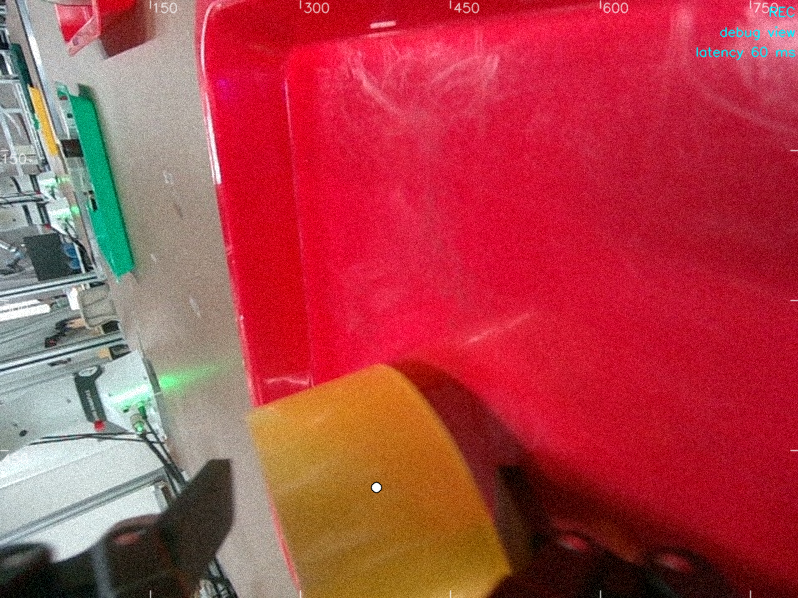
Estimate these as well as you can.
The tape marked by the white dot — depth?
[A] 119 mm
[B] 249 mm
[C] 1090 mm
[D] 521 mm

A

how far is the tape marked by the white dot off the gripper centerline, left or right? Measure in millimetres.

Right 4 mm

